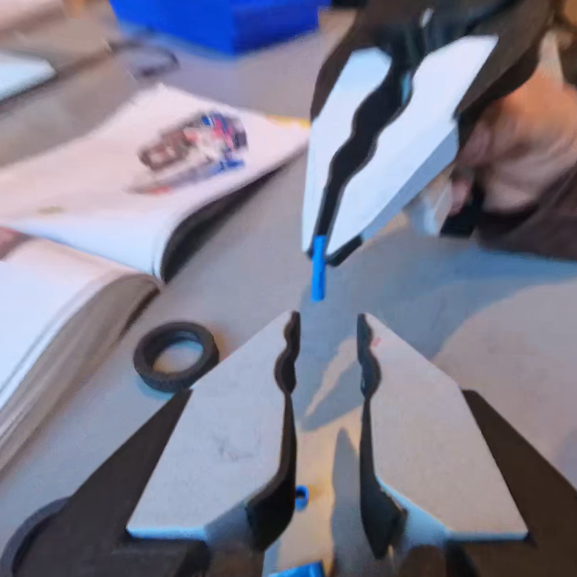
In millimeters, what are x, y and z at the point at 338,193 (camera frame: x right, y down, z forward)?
(21, -35, 153)

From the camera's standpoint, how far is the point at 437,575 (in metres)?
0.048

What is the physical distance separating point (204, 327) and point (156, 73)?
42.7 centimetres

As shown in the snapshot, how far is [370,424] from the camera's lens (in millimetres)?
80

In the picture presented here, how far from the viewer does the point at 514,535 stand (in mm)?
53

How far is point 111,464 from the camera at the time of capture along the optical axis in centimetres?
7.5

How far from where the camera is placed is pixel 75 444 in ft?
0.614

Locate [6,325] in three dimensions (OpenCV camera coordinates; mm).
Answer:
(-135, 21, 200)

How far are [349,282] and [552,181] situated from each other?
0.137m

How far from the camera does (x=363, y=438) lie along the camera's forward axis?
0.076 m

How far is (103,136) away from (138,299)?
0.247 meters

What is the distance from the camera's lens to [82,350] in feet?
0.686

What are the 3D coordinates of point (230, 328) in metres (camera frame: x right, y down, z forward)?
(-0.034, 0.027, 0.236)

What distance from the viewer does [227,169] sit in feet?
1.162

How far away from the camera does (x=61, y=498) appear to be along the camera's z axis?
0.512 feet
